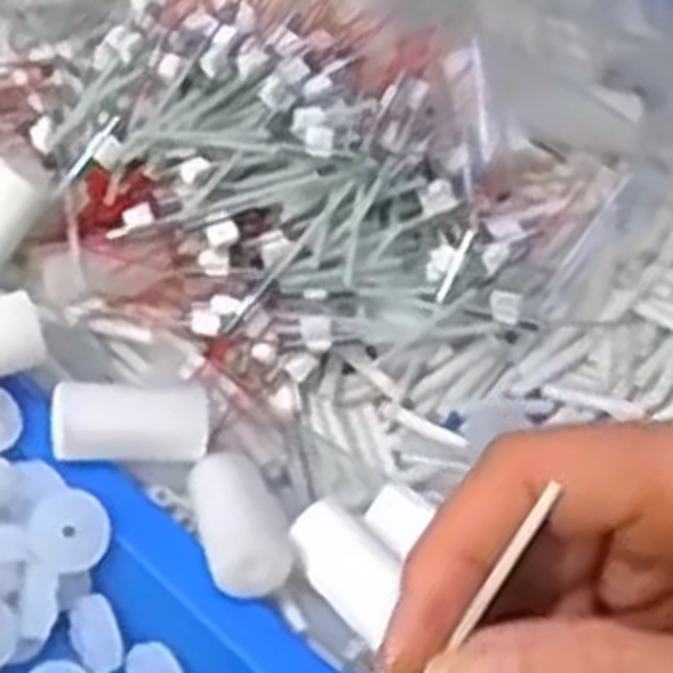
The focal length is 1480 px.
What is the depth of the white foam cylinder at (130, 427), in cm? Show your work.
Edge pixels: (51, 421), (210, 424)
Real size ≈ 4.2 cm
Size in pixels = sqrt((210 - 51)^2 + (424 - 421)^2) = 159 px
Depth = focal length * real size / size in pixels = 1480 * 4.2 / 159 = 39.1 cm
